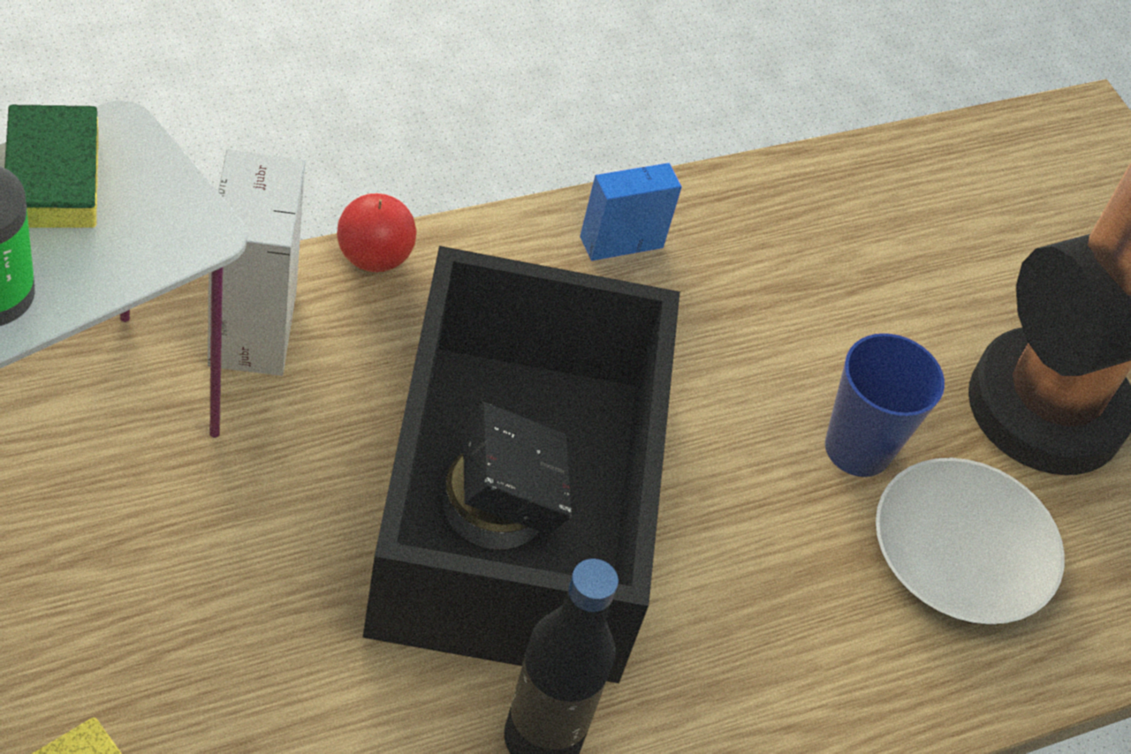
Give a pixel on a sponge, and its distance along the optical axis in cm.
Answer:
[55, 162], 131.5 cm

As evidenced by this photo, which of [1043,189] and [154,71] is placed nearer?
[1043,189]

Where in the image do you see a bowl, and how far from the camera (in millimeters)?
[970, 540], 1570 millimeters

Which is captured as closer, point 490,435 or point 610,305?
point 490,435

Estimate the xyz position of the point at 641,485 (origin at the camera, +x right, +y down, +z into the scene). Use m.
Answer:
(0.057, 0.082, 1.422)

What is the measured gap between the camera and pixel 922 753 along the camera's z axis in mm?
1446

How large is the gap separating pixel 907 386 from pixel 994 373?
11.0 cm

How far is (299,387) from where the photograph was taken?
156.1 cm

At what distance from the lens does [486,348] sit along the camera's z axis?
5.236 ft

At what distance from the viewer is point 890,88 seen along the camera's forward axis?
326.1 cm

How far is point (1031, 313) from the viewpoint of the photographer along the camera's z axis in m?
1.556

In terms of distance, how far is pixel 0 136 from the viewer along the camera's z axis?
287.8 cm

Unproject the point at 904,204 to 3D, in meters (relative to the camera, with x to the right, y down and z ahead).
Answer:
(0.326, -0.166, 1.801)

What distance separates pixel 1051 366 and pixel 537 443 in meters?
0.436

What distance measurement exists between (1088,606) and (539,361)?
0.501m

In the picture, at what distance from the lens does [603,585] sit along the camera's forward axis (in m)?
1.221

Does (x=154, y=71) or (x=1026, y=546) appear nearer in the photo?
(x=1026, y=546)

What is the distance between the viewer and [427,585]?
136.0 cm

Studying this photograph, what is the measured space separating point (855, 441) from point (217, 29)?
6.062 ft
